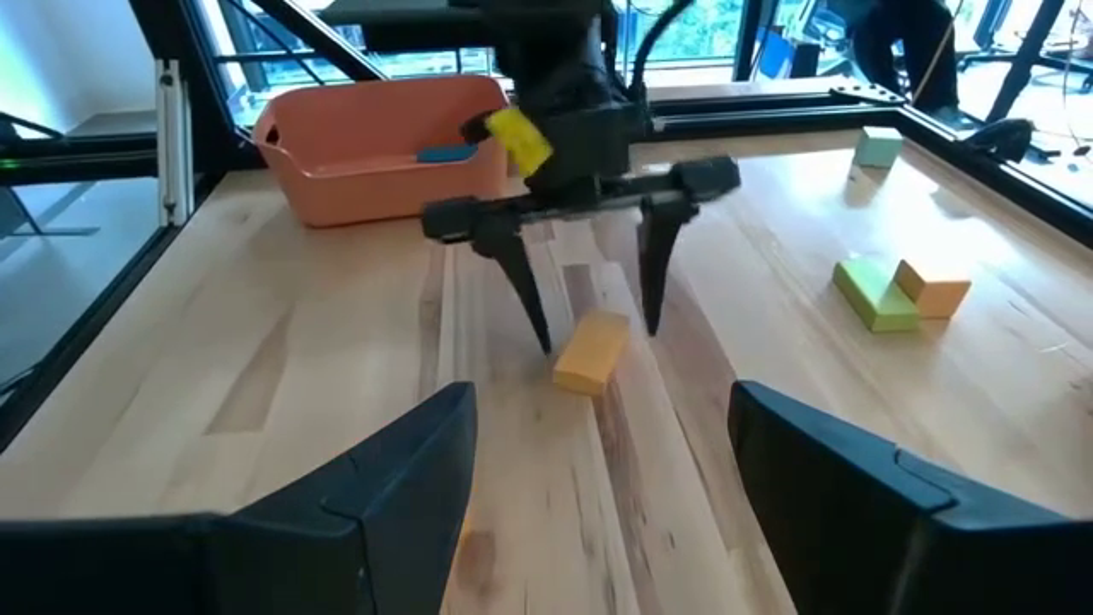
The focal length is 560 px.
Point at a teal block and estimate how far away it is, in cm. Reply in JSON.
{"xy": [882, 139], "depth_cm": 52.6}
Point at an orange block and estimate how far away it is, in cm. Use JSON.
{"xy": [583, 368], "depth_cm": 31.4}
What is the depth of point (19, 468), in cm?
28.0
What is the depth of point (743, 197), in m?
0.496
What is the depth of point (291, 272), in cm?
41.4
